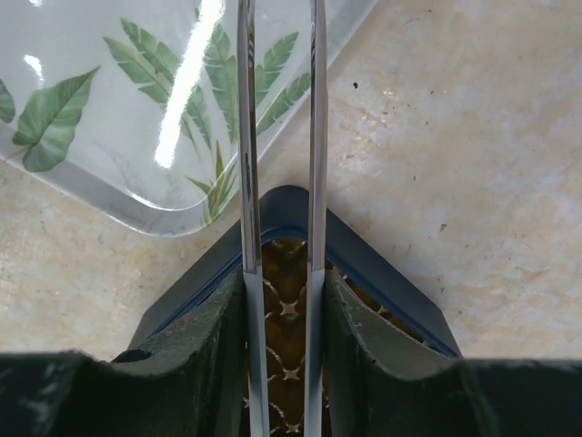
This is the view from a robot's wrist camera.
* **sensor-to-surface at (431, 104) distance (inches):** 9.2
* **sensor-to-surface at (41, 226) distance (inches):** 10.9
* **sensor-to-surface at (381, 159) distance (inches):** 9.9
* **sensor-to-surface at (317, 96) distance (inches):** 5.5
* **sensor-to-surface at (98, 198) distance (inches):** 9.8
